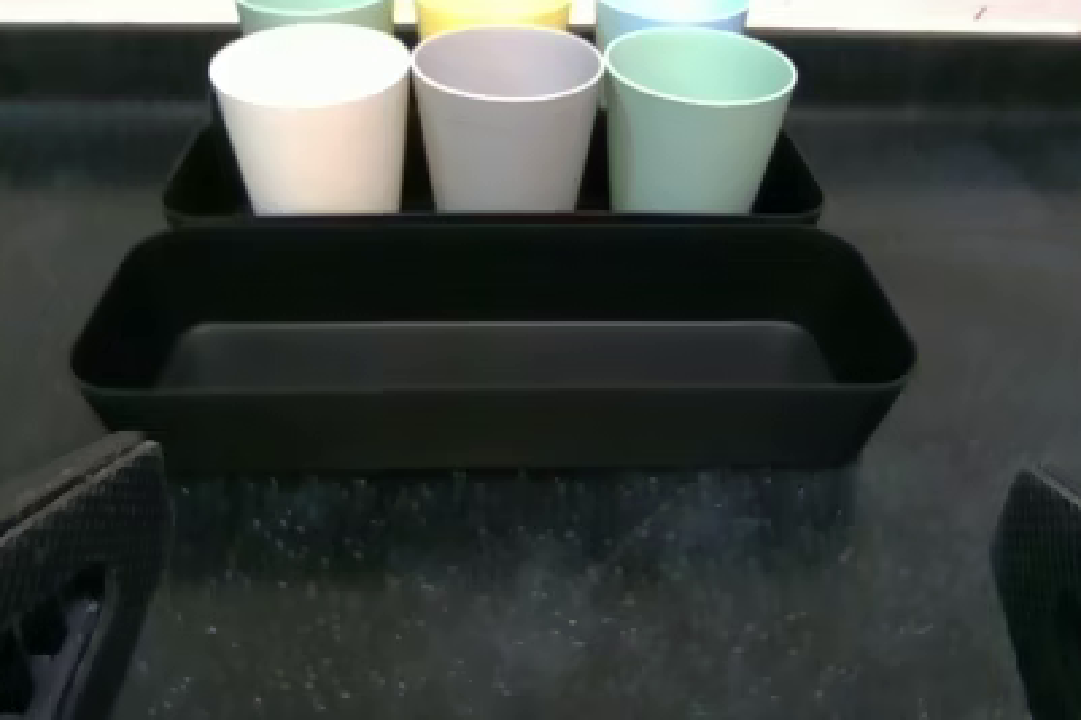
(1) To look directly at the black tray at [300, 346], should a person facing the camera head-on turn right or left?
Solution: right
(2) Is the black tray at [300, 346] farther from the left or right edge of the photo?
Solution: right
